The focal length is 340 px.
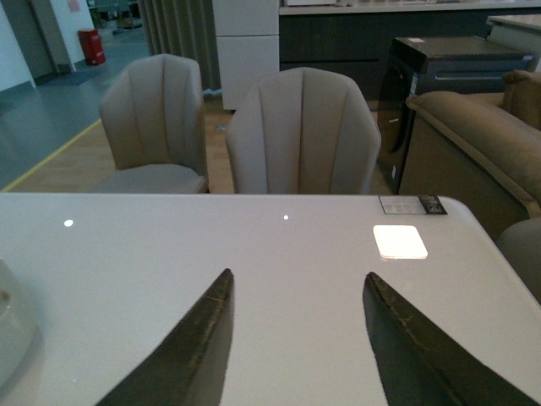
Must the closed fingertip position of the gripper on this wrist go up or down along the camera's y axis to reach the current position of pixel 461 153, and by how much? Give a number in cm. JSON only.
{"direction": "up", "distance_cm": 23.5}

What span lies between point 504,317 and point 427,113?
129.1cm

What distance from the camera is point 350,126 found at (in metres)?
1.004

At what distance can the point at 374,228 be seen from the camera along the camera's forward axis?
2.339 feet

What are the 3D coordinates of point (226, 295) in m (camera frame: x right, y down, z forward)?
(-0.011, 0.023, 0.086)

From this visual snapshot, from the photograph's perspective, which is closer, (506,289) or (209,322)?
(209,322)

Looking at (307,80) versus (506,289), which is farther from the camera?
(307,80)

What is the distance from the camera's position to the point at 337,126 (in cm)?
102.0

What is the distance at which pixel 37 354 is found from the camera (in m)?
0.464

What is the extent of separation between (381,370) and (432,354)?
0.92 inches

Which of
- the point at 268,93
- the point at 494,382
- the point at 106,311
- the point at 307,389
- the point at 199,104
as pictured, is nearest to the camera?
the point at 494,382

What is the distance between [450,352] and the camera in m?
0.067

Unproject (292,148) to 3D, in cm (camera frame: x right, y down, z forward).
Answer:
(6.9, -18.4, 105.8)

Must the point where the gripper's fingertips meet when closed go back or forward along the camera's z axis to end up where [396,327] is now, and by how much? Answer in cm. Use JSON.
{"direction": "back", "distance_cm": 2.3}

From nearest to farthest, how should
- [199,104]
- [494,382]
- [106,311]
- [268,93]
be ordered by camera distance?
1. [494,382]
2. [106,311]
3. [268,93]
4. [199,104]

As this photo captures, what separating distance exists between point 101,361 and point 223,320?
0.474m

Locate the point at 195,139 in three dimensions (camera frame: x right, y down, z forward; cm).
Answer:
(-31.4, -28.0, 140.6)

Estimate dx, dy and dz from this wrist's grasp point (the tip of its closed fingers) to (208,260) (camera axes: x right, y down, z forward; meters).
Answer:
(-0.126, 0.078, 0.539)

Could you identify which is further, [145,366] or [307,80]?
[307,80]

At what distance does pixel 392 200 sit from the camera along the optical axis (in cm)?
80.8

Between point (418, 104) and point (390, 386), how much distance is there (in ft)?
6.036

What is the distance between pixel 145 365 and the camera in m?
0.064

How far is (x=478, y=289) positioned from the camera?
1.853ft

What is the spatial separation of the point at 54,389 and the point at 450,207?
31.94 inches

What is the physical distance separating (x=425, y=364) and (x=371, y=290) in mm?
27

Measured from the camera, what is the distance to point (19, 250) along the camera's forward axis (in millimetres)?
663

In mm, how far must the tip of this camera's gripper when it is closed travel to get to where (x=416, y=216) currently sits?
719
